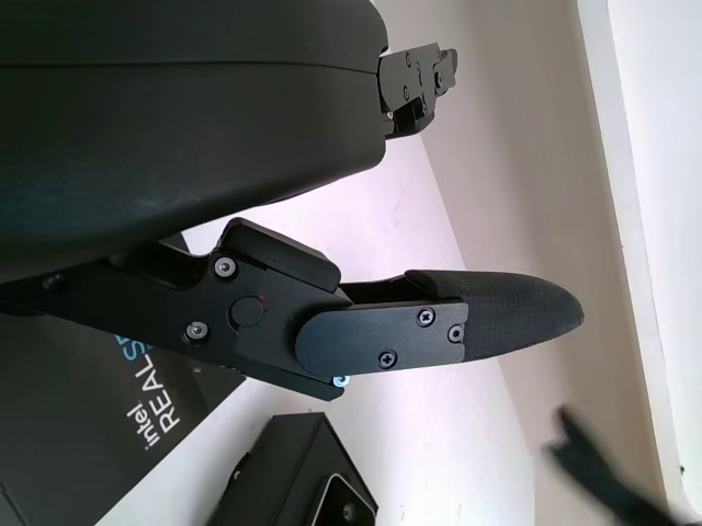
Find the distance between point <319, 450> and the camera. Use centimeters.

16.7cm

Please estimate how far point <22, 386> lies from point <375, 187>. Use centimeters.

23.6cm

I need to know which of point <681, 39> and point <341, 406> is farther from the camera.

point <681, 39>

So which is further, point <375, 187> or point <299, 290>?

point <375, 187>

